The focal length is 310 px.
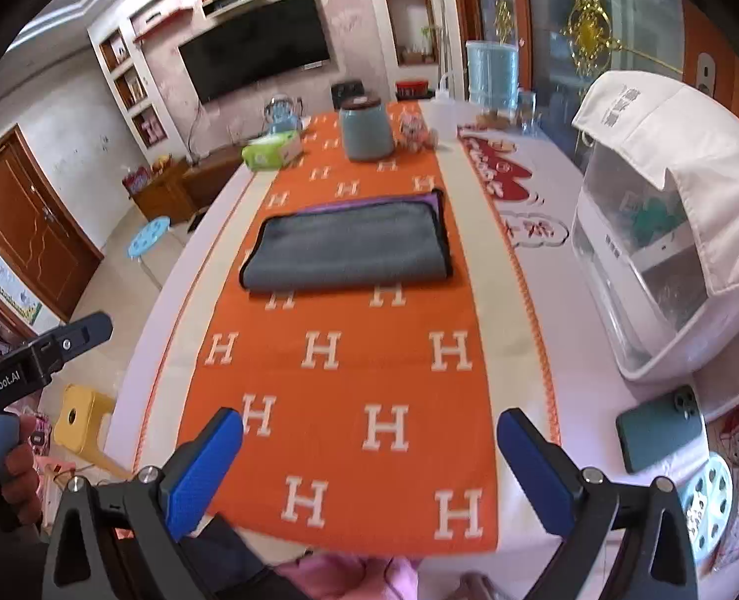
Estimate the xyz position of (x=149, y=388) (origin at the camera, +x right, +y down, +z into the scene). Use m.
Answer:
(-0.334, 0.127, 0.356)

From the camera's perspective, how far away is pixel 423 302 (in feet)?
1.207

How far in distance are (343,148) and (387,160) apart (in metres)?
0.159

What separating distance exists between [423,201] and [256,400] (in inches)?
15.19

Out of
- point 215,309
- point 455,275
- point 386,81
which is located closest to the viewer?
point 455,275

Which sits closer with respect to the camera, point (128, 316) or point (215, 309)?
point (215, 309)

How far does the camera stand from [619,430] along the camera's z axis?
8.55 inches

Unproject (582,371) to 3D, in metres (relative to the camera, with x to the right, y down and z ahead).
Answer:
(0.241, 0.076, 0.274)

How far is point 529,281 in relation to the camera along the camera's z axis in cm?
36.1

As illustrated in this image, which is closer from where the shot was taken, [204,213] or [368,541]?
[368,541]

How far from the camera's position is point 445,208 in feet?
1.572

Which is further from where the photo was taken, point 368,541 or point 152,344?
point 152,344

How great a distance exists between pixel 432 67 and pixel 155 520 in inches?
91.51

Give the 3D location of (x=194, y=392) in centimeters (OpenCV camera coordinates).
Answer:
(-23.4, 11.9, 34.2)

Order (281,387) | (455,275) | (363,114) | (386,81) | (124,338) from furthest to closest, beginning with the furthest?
(386,81) > (124,338) > (363,114) > (455,275) > (281,387)

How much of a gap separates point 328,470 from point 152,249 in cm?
270.8

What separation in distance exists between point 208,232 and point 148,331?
25.3 centimetres

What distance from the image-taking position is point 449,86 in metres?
1.637

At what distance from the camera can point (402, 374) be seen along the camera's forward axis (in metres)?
0.315

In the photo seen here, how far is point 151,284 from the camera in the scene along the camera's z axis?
5.979 ft

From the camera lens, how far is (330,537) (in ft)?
0.715

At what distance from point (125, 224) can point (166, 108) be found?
5.692 ft

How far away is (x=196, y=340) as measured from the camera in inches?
15.54
